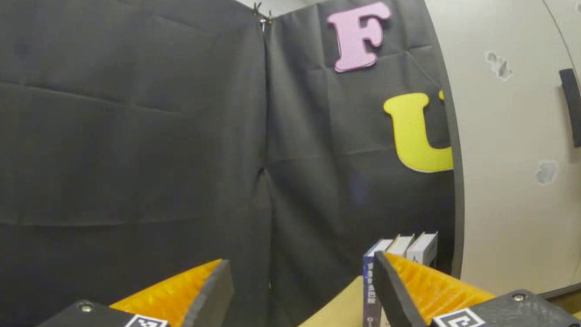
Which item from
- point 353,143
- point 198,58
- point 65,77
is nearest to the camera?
point 65,77

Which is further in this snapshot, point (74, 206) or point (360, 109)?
point (360, 109)

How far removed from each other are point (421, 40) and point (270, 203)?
1050mm

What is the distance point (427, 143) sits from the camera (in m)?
0.997

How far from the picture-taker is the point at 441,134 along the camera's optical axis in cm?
96.7

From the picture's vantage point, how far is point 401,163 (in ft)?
3.459

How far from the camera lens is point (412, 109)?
101.9cm

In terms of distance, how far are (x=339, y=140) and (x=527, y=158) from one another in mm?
842

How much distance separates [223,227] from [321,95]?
2.515 feet

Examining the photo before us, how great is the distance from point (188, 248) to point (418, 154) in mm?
929

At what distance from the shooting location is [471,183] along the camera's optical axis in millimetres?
455

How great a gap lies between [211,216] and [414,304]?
958 mm

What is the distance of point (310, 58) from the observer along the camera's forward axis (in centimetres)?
124.9

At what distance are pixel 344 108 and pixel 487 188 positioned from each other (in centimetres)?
82.0

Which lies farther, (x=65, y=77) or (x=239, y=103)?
(x=239, y=103)

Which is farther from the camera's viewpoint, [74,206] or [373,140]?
[373,140]

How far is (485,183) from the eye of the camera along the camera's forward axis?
17.24 inches

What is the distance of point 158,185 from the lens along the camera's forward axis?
2.691 ft

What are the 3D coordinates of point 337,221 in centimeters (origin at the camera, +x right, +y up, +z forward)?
(20.4, -29.2, 119.7)

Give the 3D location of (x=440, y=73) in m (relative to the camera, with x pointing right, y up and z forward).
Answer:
(0.299, 0.193, 0.470)

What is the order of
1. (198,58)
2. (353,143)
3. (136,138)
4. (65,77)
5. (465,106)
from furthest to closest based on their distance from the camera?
1. (353,143)
2. (198,58)
3. (136,138)
4. (65,77)
5. (465,106)

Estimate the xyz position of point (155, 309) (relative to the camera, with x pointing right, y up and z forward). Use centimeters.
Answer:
(-5.7, -7.3, 9.5)

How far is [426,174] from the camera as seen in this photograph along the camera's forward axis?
1005 millimetres
